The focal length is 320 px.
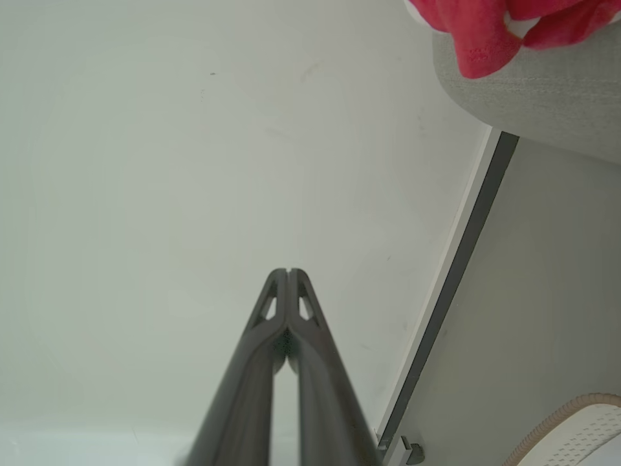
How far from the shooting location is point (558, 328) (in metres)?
0.532

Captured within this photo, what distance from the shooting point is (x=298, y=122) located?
59.5 centimetres

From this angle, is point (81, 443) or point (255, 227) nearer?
point (255, 227)

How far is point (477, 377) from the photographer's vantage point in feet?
2.305

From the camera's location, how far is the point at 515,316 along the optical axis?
24.56 inches

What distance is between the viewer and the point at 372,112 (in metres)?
0.606

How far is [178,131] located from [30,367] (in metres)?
0.750

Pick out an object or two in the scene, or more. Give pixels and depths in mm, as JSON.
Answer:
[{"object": "seat", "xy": [590, 110], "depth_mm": 199}]

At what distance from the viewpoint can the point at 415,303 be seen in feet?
2.649

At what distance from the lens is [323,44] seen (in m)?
0.550

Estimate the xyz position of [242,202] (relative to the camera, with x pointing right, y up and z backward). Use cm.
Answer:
(-14.3, 6.2, -64.4)

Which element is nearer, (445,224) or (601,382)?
(601,382)

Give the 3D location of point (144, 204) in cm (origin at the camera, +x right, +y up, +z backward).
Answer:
(-33.8, 5.7, -61.9)

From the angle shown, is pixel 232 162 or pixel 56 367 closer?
pixel 232 162

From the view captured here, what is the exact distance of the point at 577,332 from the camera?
1.634ft

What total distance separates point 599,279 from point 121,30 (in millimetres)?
838

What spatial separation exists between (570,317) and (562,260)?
0.312ft

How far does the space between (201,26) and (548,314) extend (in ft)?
2.497
